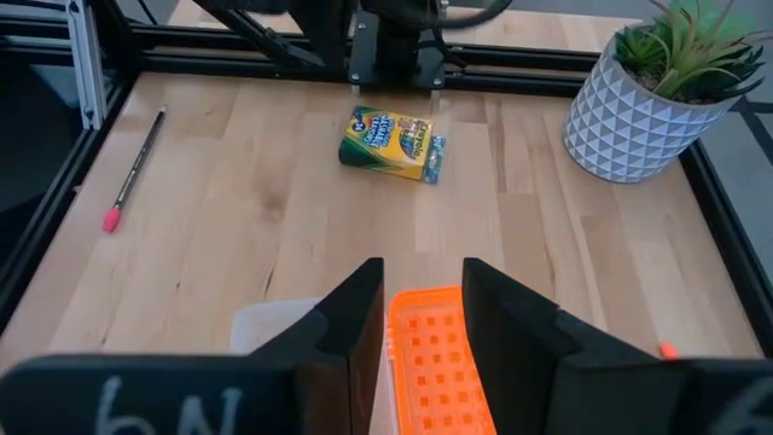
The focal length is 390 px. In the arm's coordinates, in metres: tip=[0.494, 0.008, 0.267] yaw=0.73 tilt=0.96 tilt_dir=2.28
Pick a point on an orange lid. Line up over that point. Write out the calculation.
Orange lid: at (437, 361)
Where the gripper would land: (388, 414)
Offset right in the image ≈ 0.044 m
Offset up in the image ≈ 0.043 m
Image right, in the arm's axes = (cos(yaw), sin(yaw)) = (cos(0.73), sin(0.73)) = (0.745, 0.667)
Image up, in the arm's axes = (-sin(yaw), cos(yaw)) = (-0.667, 0.745)
Move = offset right × image right + offset up × image up = 0.044 × (0.745, 0.667) + 0.043 × (-0.667, 0.745) = (0.004, 0.061) m
Target = tip + move = (0.494, 0.008) + (0.004, 0.061) = (0.498, 0.069) m
Length of the move = √(0.004² + 0.061²) = 0.061 m
Lined up already (within 0.02 m)? 0.061 ≥ 0.02, so no
